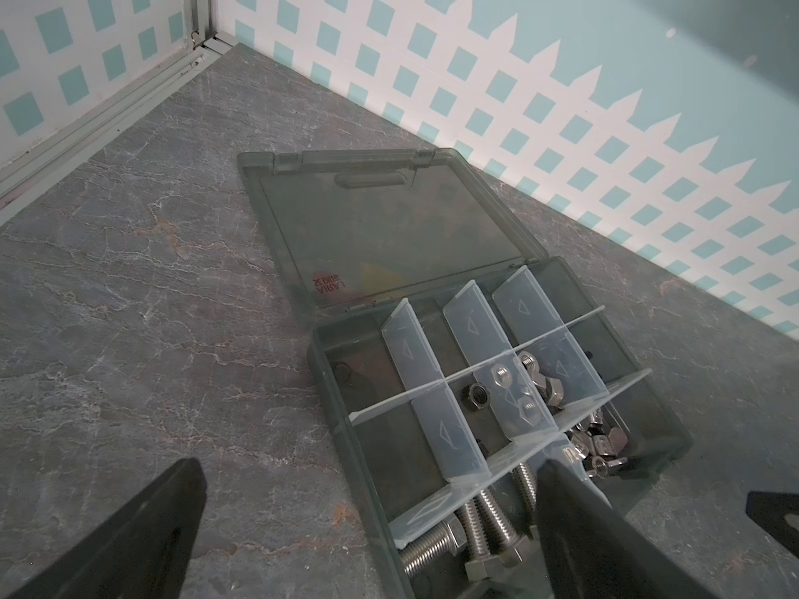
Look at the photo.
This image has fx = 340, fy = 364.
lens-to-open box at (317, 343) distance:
0.229 m
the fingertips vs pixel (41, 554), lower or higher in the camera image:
higher
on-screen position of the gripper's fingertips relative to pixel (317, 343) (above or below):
below
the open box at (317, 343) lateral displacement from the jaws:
left: 0.030 m
